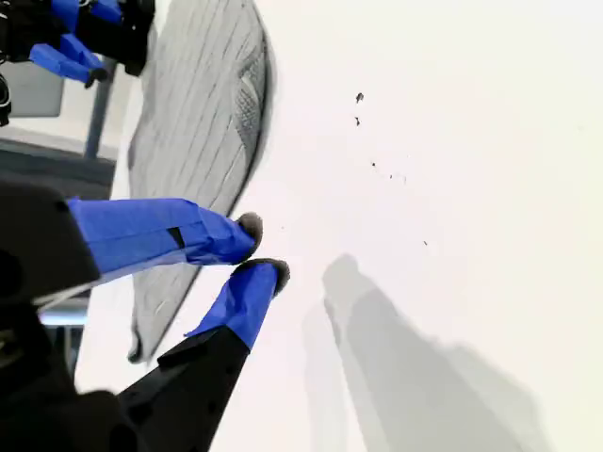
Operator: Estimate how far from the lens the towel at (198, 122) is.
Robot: Approximately 32.9 centimeters
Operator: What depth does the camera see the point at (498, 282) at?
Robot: Approximately 10.5 centimeters
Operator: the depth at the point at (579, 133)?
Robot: Approximately 9.4 centimeters
